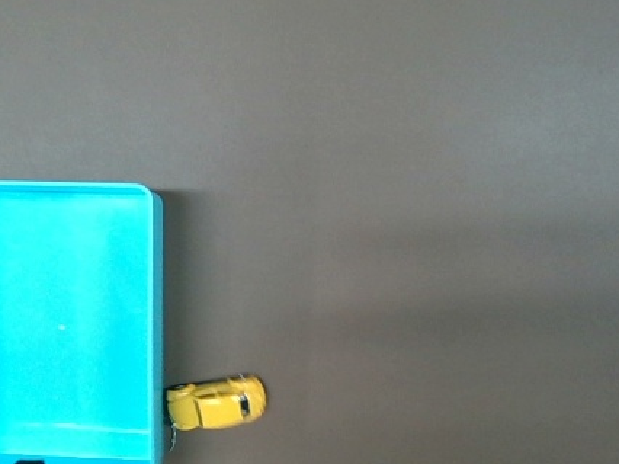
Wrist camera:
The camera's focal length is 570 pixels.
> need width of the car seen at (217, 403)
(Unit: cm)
About 5.0 centimetres
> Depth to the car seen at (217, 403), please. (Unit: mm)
About 593 millimetres
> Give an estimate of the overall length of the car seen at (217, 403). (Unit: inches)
About 4.2 inches
